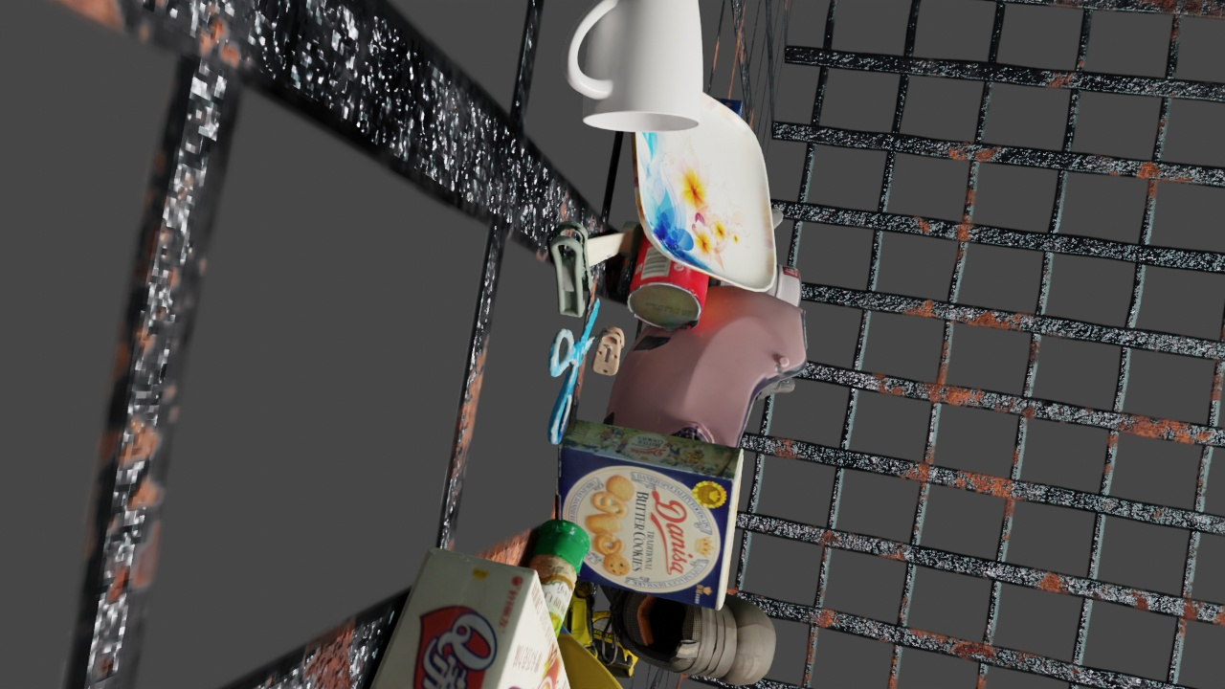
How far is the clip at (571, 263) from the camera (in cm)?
60.7
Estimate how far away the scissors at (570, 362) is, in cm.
69.1
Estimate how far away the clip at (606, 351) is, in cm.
75.3
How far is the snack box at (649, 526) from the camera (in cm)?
72.5
